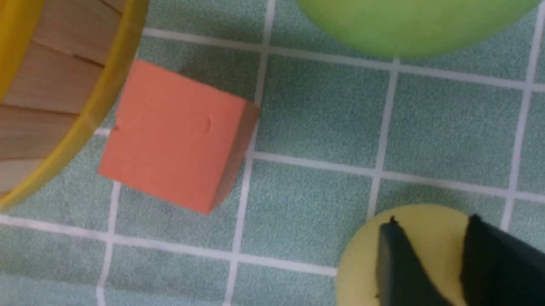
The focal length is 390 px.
- What's the distance from my viewpoint to the spot at pixel (145, 133)? Tell me briefly.
- Close to 11.0 cm.
- What's the range from the camera to the spot at pixel (221, 17)? Tell me briefly.
- Roughly 13.5 cm from the viewpoint.
- Which would the camera see as farther away: the spot at pixel (523, 46) or the spot at pixel (4, 98)? Tell me briefly.
- The spot at pixel (523, 46).
- Please determine how far apart the spot at pixel (463, 229) and the spot at pixel (84, 167) are. Tell me briefly.
- 13.4 cm or so.
- the depth at the spot at pixel (463, 229)? Tell me briefly.
- Roughly 12.2 cm from the viewpoint.
- What's the range from the camera to the spot at pixel (84, 167)? Tell me briefly.
- Approximately 14.5 cm.
